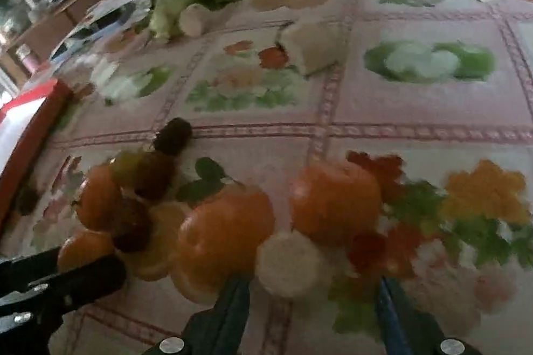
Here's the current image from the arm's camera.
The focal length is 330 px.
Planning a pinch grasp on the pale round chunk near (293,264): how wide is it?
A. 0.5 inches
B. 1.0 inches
B. 1.0 inches

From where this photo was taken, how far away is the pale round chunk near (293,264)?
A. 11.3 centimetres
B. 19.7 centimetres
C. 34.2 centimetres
A. 11.3 centimetres

